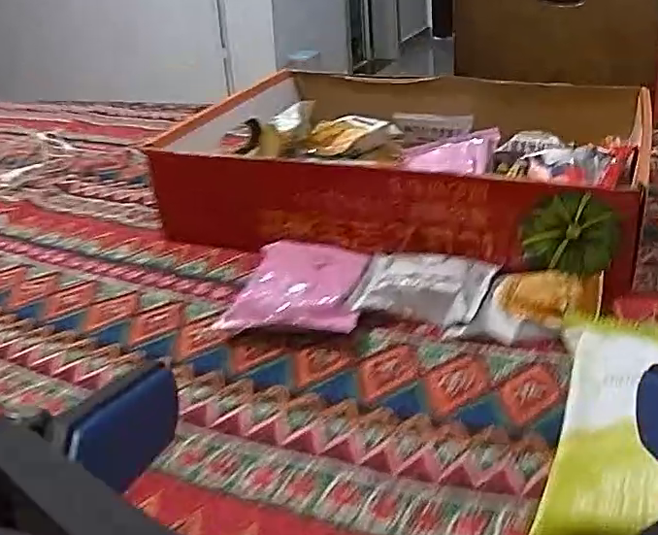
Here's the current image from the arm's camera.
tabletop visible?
Yes
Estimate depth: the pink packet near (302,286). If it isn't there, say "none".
40.0 cm
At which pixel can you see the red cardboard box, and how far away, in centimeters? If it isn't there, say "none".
(389,214), 42.5 cm
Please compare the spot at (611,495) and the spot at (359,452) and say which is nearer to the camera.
The spot at (611,495)
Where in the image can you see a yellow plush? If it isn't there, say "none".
none
